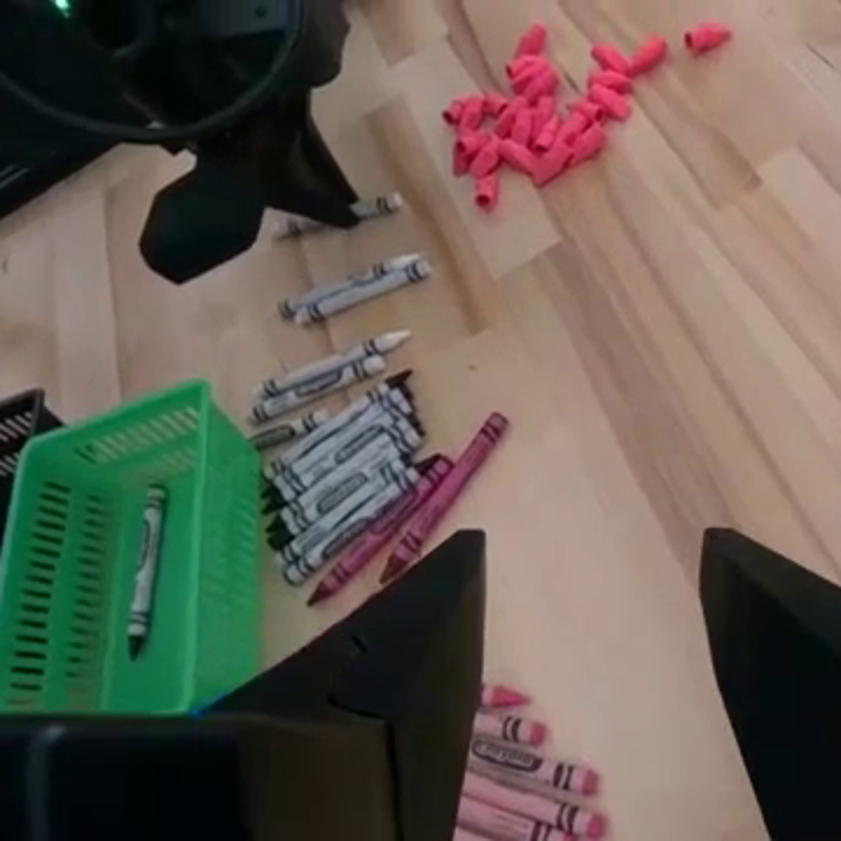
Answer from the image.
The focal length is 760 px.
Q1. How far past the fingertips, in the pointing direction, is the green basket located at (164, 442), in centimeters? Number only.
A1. 25.7

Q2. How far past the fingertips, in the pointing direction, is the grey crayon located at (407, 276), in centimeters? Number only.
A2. 31.3

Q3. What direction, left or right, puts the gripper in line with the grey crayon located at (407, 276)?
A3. left

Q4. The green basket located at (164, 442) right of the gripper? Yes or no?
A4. no

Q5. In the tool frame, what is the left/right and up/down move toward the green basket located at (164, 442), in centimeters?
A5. left: 19.4, down: 8.6

